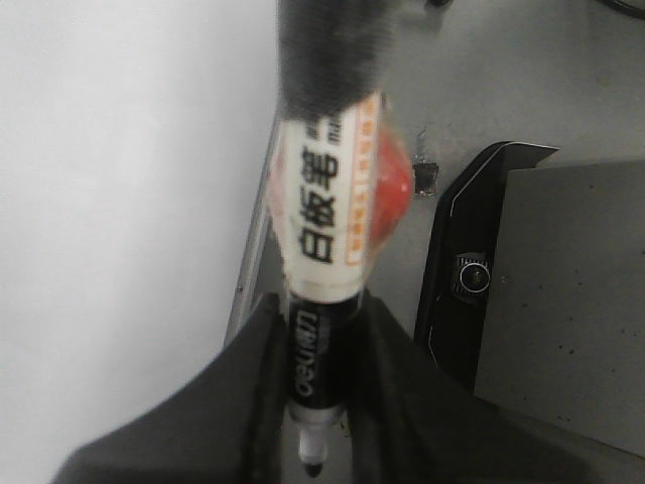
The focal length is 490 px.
The range from the camera to the surface at (263, 447) is 7.4 cm.
The range from the camera to the surface at (257, 406) is 7.3 cm.
The range from the camera to the surface at (603, 451) is 52.2 cm.
The range from the camera to the surface at (435, 83) is 106.5 cm.
The range from the camera to the surface at (495, 232) is 87.0 cm.
The range from the camera to the surface at (253, 237) is 34.5 cm.
